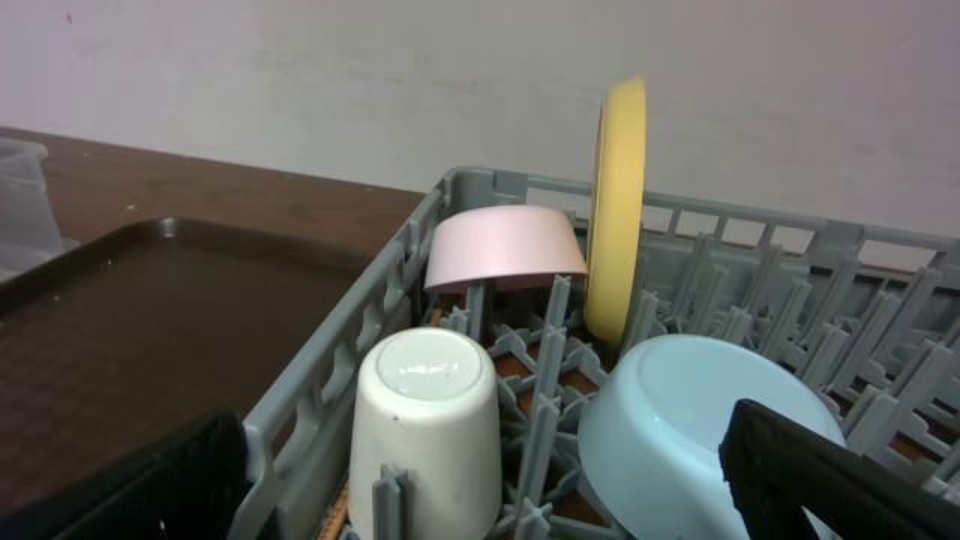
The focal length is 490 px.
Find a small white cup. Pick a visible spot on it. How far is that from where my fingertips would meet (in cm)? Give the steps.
Where the fingertips would meet: pixel (474, 446), depth ≈ 9.5 cm
Small white cup: pixel (425, 417), depth ≈ 18.3 cm
Ahead = object depth - fingertip depth = 18.3 - 9.5 = 8.8 cm
Right of the fingertips ≈ -1.9 cm
Down from the fingertips ≈ 2.2 cm
Straight-line distance = √(ahead² + right² + down²) = √(8.8² + (-1.9)² + 2.2²) = 9.3 cm
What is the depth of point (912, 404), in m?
0.288
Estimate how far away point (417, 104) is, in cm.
58.0
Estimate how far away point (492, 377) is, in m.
0.204
